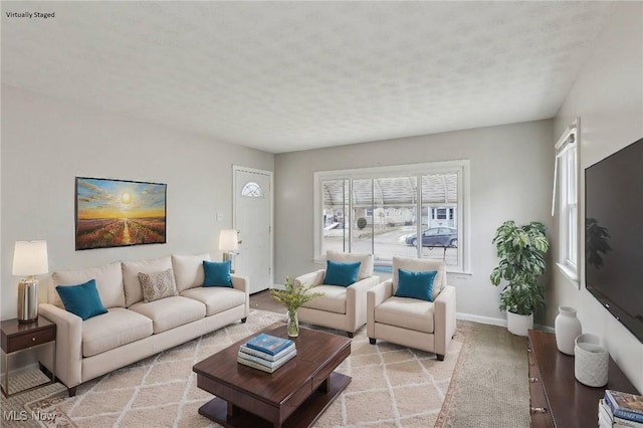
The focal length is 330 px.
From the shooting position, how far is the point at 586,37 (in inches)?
86.3

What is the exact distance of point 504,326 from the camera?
168 inches

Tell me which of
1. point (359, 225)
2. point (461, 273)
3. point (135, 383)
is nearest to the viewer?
point (135, 383)

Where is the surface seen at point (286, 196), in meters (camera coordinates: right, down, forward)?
(-0.65, -0.33, 6.21)

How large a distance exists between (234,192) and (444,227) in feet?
10.9

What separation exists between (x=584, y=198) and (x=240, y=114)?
11.1ft

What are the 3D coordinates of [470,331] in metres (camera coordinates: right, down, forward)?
(1.87, 1.47, 4.12)

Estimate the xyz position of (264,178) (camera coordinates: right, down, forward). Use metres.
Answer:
(-1.06, -0.66, 6.12)

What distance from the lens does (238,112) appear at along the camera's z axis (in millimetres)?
3748

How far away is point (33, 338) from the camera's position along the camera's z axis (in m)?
2.67

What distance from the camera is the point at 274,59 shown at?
98.8 inches

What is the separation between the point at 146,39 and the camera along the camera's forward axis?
2.22 m

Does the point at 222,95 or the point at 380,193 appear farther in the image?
the point at 380,193

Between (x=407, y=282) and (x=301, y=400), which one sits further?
(x=407, y=282)

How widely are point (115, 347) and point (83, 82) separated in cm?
238

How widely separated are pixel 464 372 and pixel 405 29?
2951mm

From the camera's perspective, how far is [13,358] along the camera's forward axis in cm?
297

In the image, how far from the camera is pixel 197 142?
4.83 metres

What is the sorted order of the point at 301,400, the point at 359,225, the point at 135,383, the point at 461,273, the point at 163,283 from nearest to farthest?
the point at 301,400 < the point at 135,383 < the point at 163,283 < the point at 461,273 < the point at 359,225

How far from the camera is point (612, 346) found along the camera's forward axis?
1.93 m

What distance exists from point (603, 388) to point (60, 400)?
3717mm

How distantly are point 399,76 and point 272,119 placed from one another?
173cm
